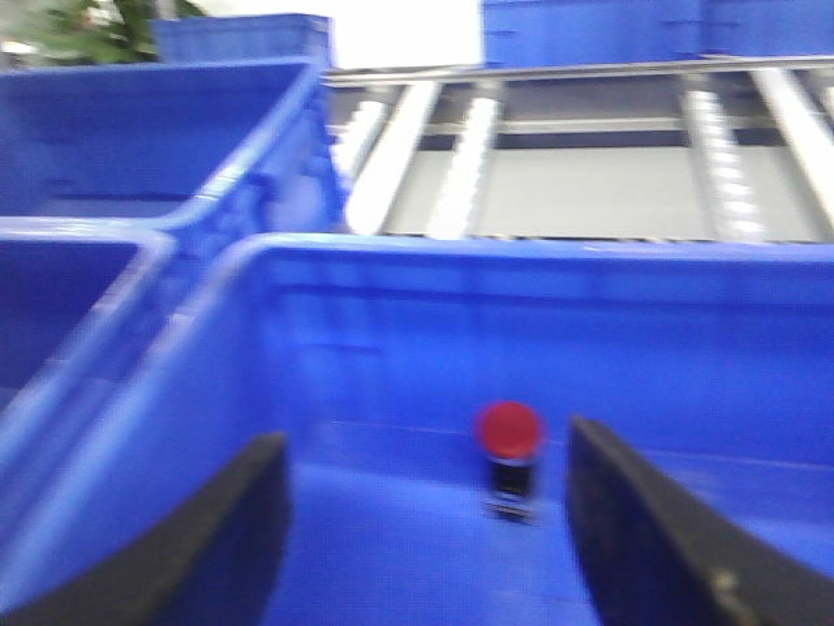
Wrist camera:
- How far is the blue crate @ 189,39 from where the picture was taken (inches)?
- The camera is 66.0 in from the blue crate @ 189,39.
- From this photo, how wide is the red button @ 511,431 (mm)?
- It's about 37 mm across.
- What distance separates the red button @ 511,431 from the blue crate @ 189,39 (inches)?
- Approximately 64.3 in.
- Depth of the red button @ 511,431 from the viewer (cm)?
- 36.8 cm from the camera.
